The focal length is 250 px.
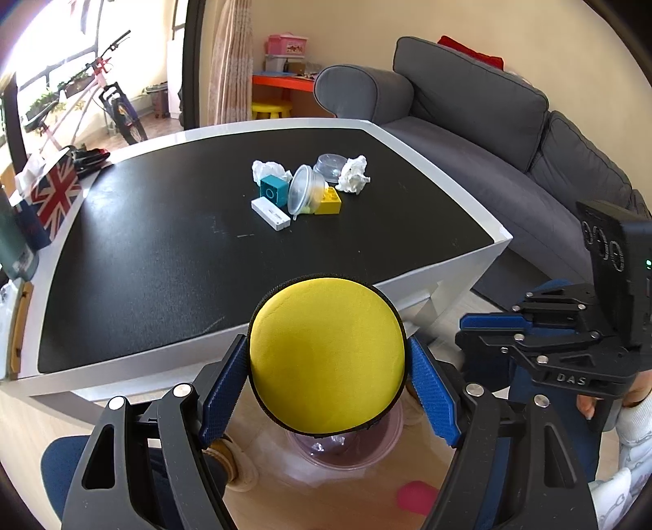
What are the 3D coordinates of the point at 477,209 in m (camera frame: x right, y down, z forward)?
(0.285, -0.129, 0.405)

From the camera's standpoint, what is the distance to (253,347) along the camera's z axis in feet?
0.324

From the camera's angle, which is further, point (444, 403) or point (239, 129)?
point (239, 129)

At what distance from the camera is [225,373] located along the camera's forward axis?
8.1 centimetres

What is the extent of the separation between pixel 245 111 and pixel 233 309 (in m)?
1.431

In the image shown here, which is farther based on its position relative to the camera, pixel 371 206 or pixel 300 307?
pixel 371 206

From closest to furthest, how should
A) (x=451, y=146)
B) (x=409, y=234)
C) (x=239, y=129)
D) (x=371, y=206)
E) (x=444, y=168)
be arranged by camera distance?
(x=409, y=234)
(x=371, y=206)
(x=239, y=129)
(x=444, y=168)
(x=451, y=146)

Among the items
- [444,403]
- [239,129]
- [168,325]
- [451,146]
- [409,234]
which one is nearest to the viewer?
[444,403]

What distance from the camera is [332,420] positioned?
92mm

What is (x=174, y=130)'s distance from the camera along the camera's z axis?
147.2 cm

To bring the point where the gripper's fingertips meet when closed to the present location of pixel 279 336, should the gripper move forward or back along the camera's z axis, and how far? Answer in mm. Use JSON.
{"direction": "back", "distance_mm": 30}

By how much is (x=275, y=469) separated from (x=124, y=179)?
0.672m

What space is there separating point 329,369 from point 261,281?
0.478 feet

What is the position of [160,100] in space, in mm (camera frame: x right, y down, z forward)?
(-1591, -1670, 1511)

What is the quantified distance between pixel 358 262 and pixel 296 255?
6.4 cm

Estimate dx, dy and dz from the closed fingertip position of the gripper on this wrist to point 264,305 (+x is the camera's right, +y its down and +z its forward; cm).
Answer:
(-2.8, -2.2, -2.4)

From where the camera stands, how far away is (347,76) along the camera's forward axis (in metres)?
0.584

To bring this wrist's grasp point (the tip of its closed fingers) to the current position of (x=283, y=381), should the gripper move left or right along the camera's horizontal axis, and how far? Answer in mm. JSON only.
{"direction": "left", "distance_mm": 18}

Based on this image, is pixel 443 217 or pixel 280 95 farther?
pixel 280 95

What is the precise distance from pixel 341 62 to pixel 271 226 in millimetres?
1607

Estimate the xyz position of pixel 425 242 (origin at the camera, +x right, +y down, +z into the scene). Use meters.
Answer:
(0.124, -0.043, 0.303)

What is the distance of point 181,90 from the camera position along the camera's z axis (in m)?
0.990

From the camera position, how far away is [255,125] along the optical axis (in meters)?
0.496

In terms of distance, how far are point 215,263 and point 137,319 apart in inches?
3.75

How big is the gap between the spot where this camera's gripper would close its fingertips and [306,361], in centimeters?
3.4

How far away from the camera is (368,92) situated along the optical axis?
596mm

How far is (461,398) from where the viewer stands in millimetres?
69
